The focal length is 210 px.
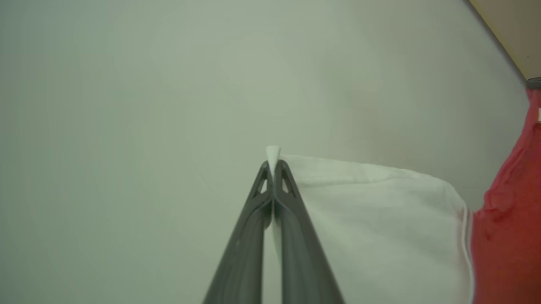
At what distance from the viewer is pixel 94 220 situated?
1.080 ft

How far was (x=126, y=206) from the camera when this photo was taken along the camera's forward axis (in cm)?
34.1

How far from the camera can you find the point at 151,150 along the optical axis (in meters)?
0.369

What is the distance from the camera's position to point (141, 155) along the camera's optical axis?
1.197 ft

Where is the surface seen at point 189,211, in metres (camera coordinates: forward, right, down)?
(0.353, -0.136, 0.114)

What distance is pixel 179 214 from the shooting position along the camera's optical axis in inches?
13.72

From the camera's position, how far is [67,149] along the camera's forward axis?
0.348 metres

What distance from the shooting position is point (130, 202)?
1.125ft

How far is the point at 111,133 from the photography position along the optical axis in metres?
0.366

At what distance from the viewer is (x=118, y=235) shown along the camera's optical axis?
32.7cm

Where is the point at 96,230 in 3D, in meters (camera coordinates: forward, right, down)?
(0.325, -0.282, 0.138)
